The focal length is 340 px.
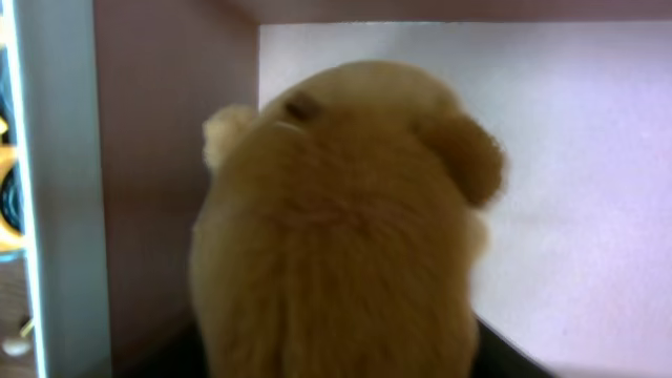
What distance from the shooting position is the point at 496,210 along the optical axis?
0.129 meters

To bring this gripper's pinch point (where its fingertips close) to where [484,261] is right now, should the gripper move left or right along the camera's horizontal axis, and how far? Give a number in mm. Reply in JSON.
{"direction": "right", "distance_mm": 60}

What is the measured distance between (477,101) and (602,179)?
5.3 cm

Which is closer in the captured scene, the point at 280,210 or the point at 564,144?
the point at 280,210

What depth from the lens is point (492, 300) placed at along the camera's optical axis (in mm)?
134

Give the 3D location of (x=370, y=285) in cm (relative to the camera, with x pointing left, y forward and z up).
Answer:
(-0.6, 5.8, -1.7)

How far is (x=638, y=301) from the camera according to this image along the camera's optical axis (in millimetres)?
126

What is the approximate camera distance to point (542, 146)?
0.123 meters

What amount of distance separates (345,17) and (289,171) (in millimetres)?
85

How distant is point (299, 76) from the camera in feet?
0.440

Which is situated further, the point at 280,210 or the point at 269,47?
the point at 269,47

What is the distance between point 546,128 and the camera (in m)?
0.122

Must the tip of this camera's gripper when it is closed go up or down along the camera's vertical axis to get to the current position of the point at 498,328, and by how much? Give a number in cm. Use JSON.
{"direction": "down", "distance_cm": 2.2}

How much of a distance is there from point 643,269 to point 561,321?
0.034m

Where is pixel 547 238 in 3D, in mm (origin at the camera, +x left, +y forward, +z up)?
(-81, 128, -19)

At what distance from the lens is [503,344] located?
0.206ft

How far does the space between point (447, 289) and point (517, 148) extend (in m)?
0.084

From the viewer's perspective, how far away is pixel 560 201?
12.5 cm

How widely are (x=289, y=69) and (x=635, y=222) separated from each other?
0.140 metres

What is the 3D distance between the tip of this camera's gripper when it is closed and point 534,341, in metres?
0.093

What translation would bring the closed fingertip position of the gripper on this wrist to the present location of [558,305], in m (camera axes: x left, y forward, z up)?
(-0.087, 0.036, -0.011)

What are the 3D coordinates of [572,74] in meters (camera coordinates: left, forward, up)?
(-0.084, 0.119, 0.040)

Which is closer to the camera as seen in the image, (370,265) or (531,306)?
(370,265)

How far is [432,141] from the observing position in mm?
76

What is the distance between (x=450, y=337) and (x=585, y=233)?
9.8cm
